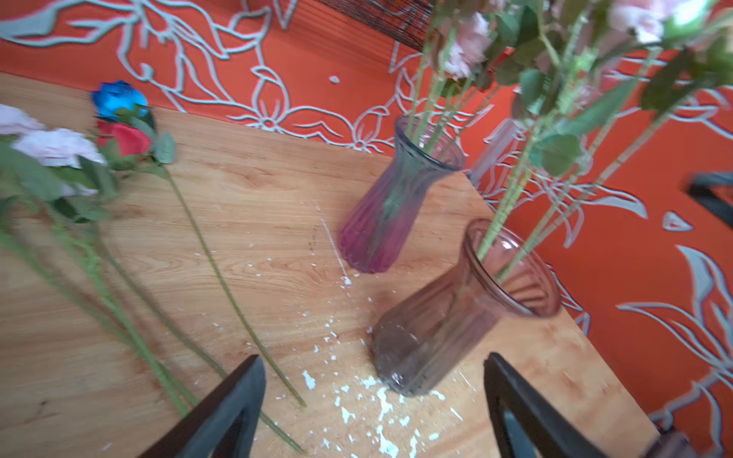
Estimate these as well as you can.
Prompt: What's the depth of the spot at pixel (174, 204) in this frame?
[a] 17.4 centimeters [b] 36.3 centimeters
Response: b

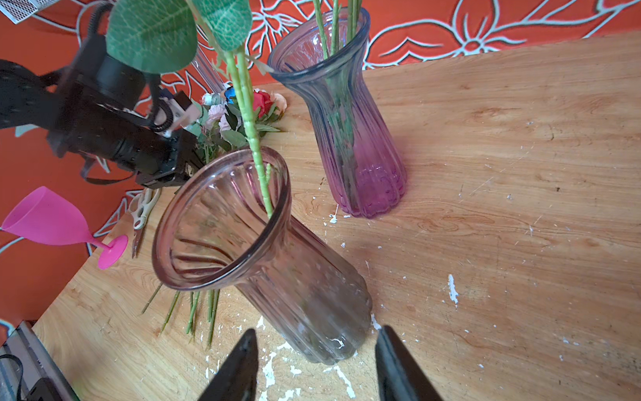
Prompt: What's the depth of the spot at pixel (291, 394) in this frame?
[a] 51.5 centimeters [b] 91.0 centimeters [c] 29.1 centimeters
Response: c

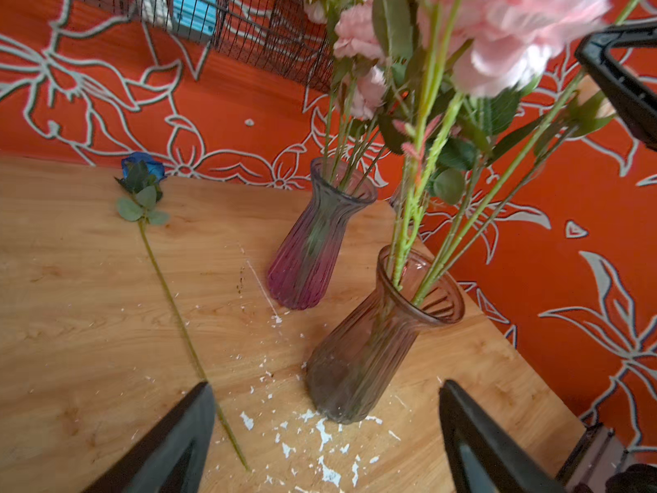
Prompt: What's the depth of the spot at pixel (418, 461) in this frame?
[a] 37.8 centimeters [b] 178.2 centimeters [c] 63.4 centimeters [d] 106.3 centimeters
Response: a

